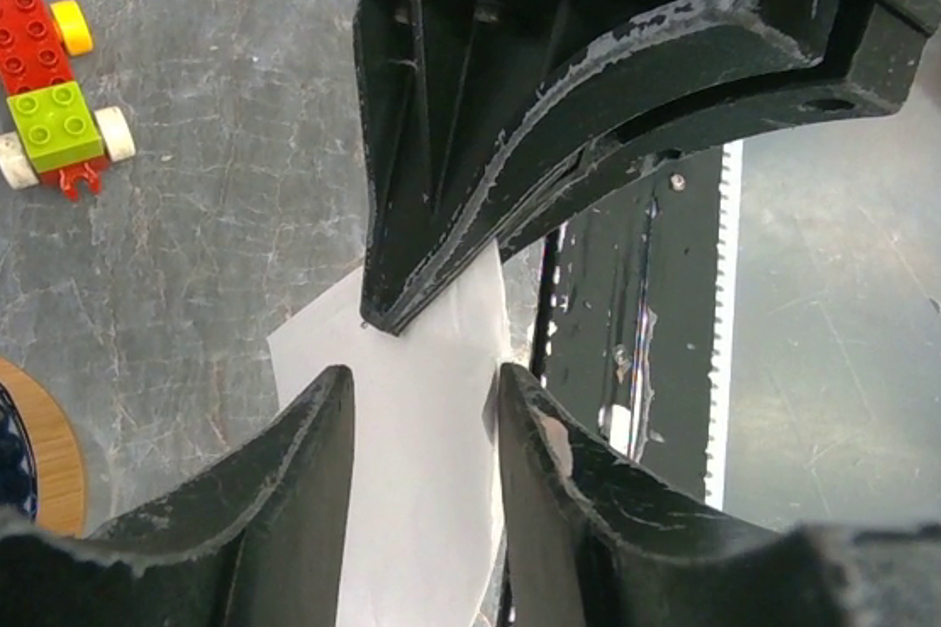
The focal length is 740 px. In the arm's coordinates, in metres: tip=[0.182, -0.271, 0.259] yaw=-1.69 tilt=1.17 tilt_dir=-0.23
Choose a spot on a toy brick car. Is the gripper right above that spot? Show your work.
Toy brick car: at (63, 146)
Going straight down, the gripper lands at: (391, 398)
Offset right in the picture ≈ -0.122 m
Offset up in the picture ≈ 0.132 m
Picture right, in the arm's axes = (cos(yaw), sin(yaw)) = (cos(-1.69), sin(-1.69)) = (-0.119, -0.993)
Picture up, in the arm's axes = (-sin(yaw), cos(yaw)) = (0.993, -0.119)
Move = offset right · picture right + offset up · picture up = -0.122 · (-0.119, -0.993) + 0.132 · (0.993, -0.119) = (0.146, 0.105) m
Target = tip + move = (0.182, -0.271) + (0.146, 0.105) = (0.328, -0.166) m
Distance to move = √(0.146² + 0.105²) = 0.180 m
Lined up (within 0.02 m)? 0.180 ≥ 0.02, so no
